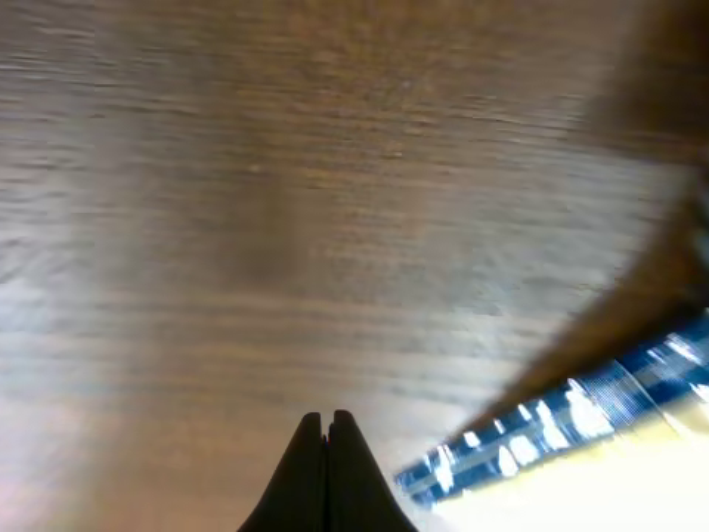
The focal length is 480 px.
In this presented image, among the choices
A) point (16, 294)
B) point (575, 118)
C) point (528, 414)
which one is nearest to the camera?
point (575, 118)

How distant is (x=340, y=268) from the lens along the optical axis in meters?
0.101

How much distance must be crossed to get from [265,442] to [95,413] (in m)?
0.048

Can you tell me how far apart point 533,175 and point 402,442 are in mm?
85

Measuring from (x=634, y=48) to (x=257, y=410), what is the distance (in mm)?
114

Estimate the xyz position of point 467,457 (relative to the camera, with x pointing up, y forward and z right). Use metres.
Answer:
(-0.057, 0.143, 0.033)

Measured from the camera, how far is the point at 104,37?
7.4 centimetres

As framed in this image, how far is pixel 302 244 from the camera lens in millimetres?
98

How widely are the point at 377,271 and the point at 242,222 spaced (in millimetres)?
30

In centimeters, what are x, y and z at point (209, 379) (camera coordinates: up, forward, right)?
(-2.9, 12.1, -3.7)

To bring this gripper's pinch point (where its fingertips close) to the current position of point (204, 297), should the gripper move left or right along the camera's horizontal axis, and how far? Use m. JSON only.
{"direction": "left", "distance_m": 0.028}

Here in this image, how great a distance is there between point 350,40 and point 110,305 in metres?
0.077

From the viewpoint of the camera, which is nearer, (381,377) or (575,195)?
(575,195)

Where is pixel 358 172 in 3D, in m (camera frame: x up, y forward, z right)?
(0.017, 0.089, 0.001)

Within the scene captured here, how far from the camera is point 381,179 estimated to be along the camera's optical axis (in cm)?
9.0

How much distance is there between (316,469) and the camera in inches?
2.73

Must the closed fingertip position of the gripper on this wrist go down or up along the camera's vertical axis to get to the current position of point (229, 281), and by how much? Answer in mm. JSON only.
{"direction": "up", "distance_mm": 31}

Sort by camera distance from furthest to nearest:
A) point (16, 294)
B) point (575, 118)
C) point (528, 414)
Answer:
1. point (528, 414)
2. point (16, 294)
3. point (575, 118)

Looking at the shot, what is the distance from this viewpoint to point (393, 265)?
101mm

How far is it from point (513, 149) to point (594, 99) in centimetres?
1.5

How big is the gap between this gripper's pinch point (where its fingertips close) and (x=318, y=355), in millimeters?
25

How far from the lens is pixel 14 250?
0.318ft

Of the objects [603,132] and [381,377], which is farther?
[381,377]

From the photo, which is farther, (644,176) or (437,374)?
(437,374)

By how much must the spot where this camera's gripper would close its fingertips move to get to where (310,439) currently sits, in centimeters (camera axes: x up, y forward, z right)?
(0.5, -1.5, -0.2)

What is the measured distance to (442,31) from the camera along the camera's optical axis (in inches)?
2.96

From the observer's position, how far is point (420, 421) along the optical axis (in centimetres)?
13.3
